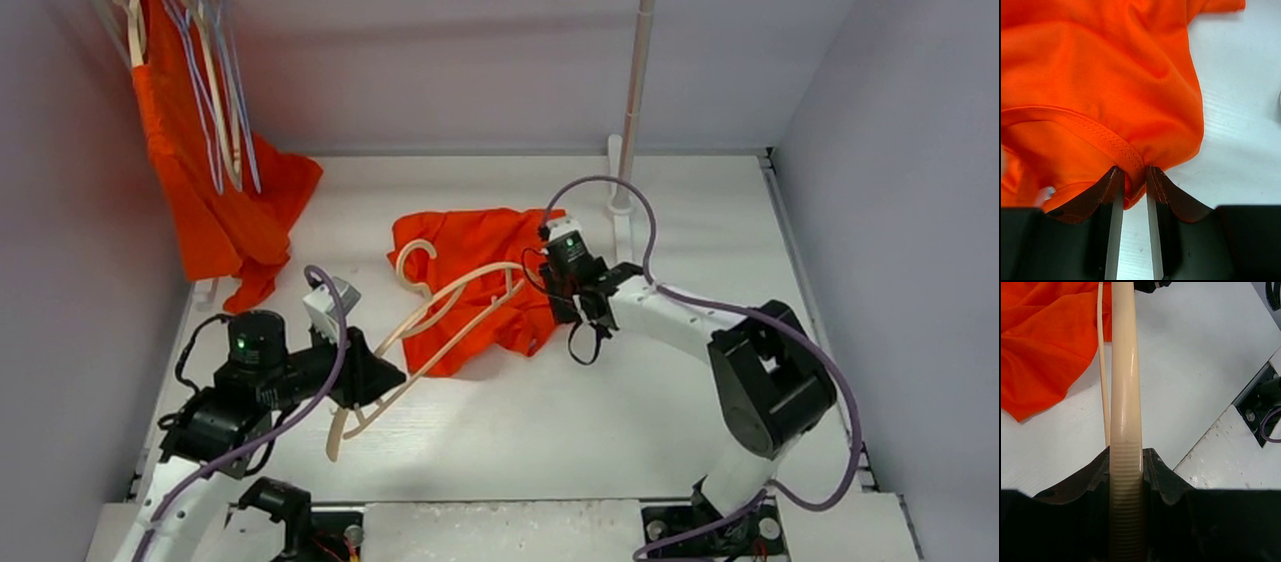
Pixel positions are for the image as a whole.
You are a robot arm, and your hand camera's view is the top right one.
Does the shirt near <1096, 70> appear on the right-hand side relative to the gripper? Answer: No.
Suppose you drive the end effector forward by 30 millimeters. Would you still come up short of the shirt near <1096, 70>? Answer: Yes.
